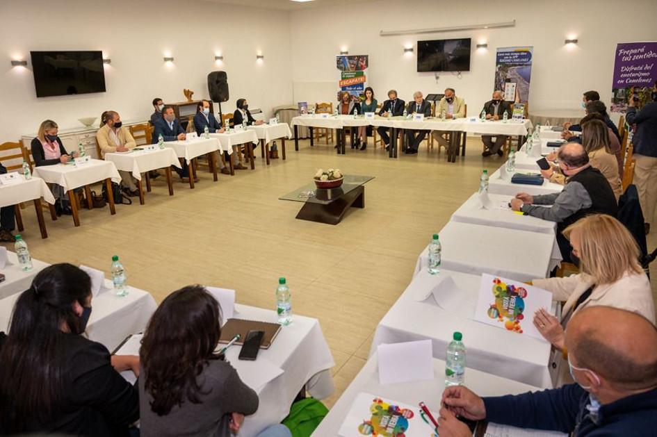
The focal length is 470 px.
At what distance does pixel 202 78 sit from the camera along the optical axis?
1027 cm

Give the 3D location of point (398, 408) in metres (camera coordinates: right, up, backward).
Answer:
(0.23, -0.63, -1.56)

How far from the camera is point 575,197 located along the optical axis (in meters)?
3.13

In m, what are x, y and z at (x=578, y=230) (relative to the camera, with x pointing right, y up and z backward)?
(1.06, -0.05, -1.98)

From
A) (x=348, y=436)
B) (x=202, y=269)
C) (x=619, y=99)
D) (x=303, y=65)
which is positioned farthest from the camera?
(x=303, y=65)

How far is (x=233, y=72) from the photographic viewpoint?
11109 millimetres

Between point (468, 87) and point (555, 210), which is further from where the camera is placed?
point (468, 87)

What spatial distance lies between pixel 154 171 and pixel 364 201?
405 cm

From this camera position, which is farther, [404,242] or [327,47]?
[327,47]

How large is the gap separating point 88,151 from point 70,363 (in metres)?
7.13

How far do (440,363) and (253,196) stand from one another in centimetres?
506

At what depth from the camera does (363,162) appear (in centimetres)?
852

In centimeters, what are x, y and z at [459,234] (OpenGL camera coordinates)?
(87, -11, -313)

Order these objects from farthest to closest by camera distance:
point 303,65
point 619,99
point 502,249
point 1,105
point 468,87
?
point 303,65, point 468,87, point 619,99, point 1,105, point 502,249

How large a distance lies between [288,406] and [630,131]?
689cm

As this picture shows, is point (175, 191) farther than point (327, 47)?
No

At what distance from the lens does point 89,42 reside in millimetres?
8031

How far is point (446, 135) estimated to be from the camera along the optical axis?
10.1 meters

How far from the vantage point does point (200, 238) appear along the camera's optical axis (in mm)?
5082

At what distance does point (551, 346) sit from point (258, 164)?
7292 millimetres

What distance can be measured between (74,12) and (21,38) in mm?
1035

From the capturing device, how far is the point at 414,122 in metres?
8.54

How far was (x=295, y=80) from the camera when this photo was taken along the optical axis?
13.1 metres
